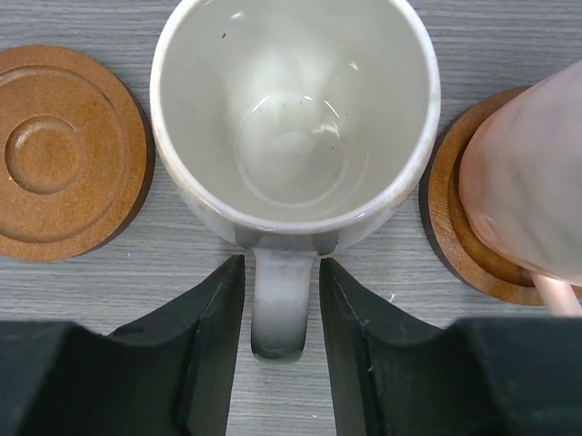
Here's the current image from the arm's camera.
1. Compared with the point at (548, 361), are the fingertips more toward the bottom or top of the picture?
Top.
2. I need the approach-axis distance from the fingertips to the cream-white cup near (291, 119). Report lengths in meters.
0.061 meters.
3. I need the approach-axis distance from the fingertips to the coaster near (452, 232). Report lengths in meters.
0.026 meters.
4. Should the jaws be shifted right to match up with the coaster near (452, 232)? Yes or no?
Yes.
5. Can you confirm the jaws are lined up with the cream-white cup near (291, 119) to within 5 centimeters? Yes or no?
Yes.
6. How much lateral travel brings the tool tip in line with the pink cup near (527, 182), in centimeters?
Right by 8.2 centimeters.
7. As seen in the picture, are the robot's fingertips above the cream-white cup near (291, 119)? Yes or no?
No.
